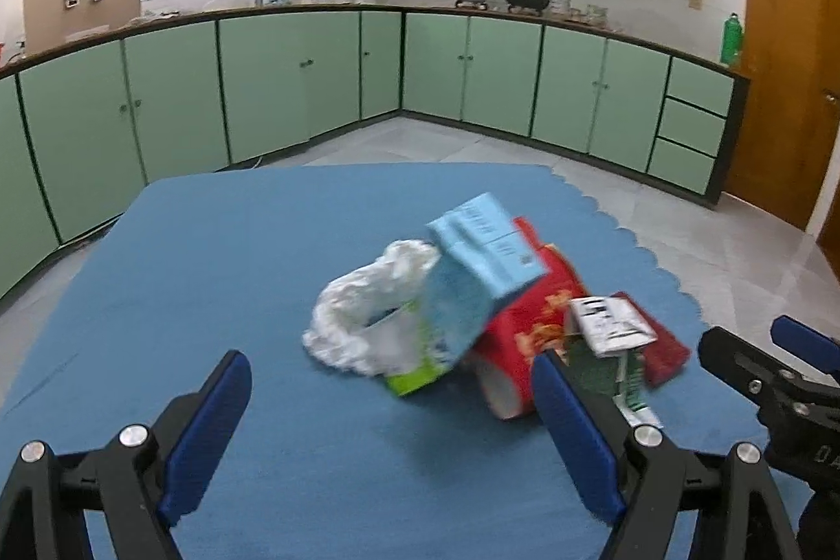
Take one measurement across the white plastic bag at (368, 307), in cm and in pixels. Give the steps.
Physical size ≈ 7.2 cm
Edges: (357, 372), (377, 259)
Size in the image = √((377 − 357)² + (372 − 259)²) = 115 px
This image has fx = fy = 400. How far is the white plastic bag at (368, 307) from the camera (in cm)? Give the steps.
Depth = focal length × physical size ÷ size in the image = 400 × 7.2 ÷ 115 = 25.0 cm
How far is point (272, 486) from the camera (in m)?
0.171
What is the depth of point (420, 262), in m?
0.257
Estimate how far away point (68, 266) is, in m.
1.125
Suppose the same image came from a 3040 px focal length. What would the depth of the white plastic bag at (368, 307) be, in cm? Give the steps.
Depth = focal length × physical size ÷ size in the image = 3040 × 7.2 ÷ 115 = 190.3 cm
